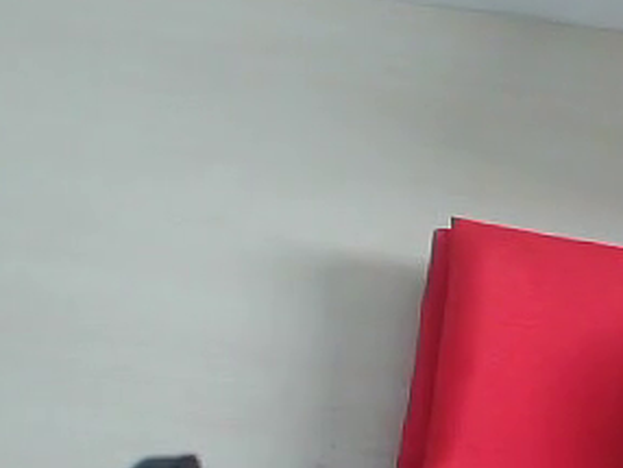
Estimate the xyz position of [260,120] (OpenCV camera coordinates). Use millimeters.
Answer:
(-25, -57, 546)

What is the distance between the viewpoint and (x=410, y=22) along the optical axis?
2.125 feet

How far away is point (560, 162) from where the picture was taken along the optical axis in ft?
1.702

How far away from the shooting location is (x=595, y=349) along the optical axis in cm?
37.5

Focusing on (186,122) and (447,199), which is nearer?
(447,199)

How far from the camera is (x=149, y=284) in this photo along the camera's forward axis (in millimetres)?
435

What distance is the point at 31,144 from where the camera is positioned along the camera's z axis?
1.708 feet

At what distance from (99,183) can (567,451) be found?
0.824ft

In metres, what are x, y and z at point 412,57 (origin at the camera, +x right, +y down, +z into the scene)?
(0.058, -0.100, 0.609)

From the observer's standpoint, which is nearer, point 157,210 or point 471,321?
point 471,321

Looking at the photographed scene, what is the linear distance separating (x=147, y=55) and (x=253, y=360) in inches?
10.12

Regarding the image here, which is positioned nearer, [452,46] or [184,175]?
[184,175]

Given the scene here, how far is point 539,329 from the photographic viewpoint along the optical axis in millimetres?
381

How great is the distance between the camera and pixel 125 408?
0.378m

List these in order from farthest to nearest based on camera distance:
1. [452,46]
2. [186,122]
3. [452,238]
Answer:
[452,46], [186,122], [452,238]

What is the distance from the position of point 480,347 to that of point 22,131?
0.869ft

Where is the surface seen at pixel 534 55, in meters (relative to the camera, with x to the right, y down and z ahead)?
(0.130, -0.104, 0.616)

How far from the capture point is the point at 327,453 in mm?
360

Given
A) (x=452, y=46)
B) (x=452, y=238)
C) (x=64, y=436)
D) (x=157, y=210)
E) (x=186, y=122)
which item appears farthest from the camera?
(x=452, y=46)

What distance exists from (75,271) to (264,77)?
0.610 feet

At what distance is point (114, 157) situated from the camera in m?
0.513

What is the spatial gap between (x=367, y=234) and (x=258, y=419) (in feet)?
0.394

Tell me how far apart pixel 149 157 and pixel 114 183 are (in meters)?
0.027
